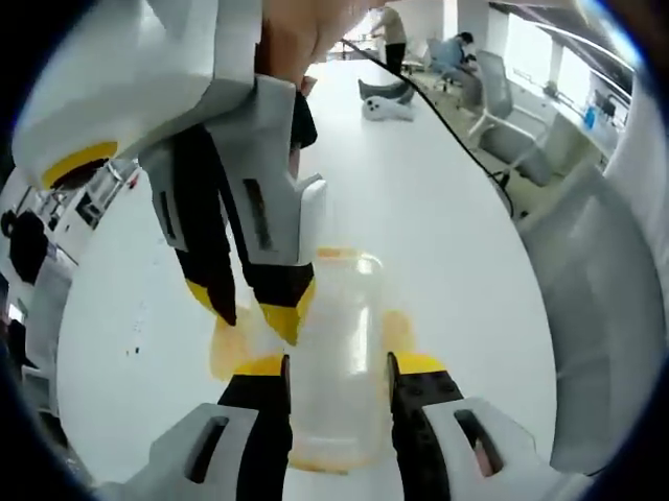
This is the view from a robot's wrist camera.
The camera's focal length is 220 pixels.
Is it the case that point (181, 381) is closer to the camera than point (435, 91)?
yep
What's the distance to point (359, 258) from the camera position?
around 0.268 m
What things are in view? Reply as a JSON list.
["grippers with yellow tips", "clear pale object", "white table", "game controller", "office chairs", "people", "hand"]
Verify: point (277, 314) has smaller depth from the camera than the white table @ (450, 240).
yep
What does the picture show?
A fisheye view of grey and black grippers with yellow tips around a clear, pale object on a white table, in an office with chairs and people in the background.
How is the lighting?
Bright, with overexposed areas
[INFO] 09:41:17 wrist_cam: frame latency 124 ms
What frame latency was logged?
The logged frame latency was 124 ms.
